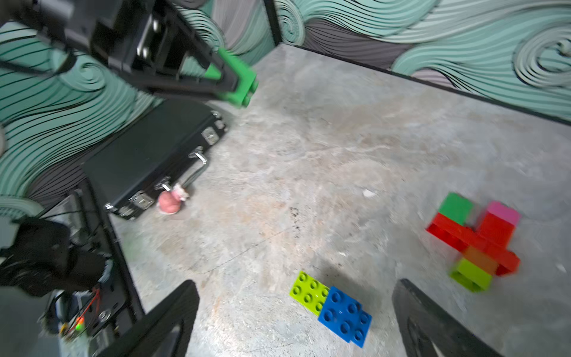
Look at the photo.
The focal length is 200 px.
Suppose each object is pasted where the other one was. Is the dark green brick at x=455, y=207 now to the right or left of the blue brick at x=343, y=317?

Left.

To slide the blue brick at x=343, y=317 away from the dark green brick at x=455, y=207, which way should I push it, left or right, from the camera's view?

Left.

